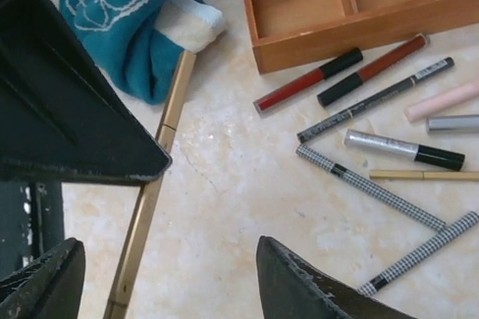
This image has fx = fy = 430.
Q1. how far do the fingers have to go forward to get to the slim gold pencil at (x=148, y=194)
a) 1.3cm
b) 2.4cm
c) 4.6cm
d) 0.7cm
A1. b)

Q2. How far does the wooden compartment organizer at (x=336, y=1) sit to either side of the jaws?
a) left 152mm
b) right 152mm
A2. b)

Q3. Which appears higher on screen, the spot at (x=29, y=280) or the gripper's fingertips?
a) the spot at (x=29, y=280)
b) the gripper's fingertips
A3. b)

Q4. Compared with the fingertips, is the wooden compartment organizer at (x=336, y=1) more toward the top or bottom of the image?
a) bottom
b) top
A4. b)

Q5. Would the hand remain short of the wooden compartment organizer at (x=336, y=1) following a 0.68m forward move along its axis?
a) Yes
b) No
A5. b)

